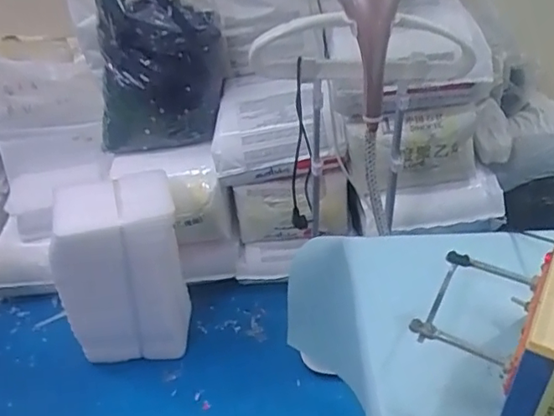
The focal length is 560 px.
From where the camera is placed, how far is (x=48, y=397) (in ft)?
4.914

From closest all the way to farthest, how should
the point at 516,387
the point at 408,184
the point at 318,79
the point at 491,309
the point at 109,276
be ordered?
1. the point at 516,387
2. the point at 491,309
3. the point at 318,79
4. the point at 109,276
5. the point at 408,184

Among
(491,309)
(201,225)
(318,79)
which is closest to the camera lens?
(491,309)

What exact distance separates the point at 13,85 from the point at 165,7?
67.7 cm

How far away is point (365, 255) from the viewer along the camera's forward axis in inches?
30.26

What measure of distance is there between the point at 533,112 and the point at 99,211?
1251mm

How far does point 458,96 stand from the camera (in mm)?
1432

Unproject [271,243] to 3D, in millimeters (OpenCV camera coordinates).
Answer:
(-17, 107, 1697)

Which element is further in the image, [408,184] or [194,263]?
[194,263]

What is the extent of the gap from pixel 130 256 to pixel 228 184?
0.381 m

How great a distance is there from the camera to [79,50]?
177.6 cm

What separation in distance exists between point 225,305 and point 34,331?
0.553 m

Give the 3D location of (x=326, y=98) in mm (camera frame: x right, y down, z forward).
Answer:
(119, -262, 1348)

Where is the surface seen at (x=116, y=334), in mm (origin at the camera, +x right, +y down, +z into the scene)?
(-421, 331, 1497)

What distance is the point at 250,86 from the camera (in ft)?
5.094

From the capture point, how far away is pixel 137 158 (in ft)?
5.279

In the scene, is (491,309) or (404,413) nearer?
(404,413)

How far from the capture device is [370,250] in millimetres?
769

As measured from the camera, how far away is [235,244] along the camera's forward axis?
1707 millimetres

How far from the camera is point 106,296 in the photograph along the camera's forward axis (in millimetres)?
1407

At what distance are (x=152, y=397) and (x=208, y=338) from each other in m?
0.239

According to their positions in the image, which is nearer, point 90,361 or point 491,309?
point 491,309

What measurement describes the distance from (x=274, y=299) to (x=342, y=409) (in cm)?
41.3
